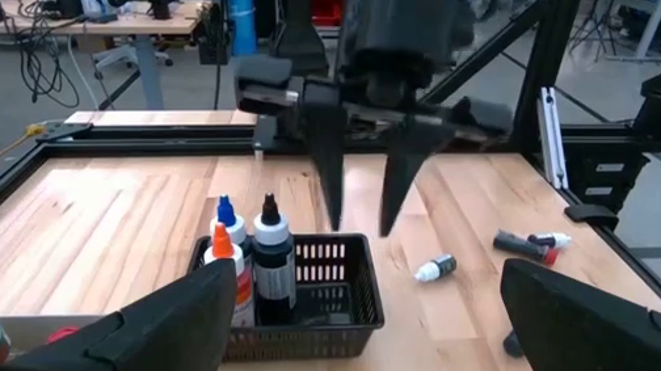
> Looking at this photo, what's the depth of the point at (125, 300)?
15.3 inches from the camera.
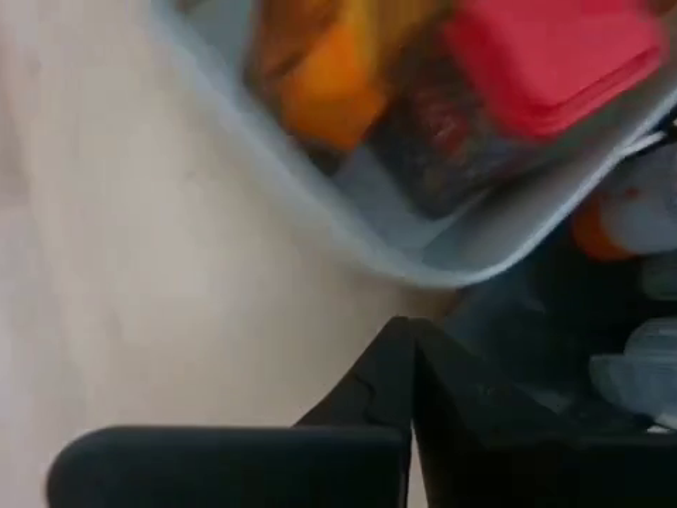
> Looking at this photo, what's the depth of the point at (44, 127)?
6.5 inches from the camera.
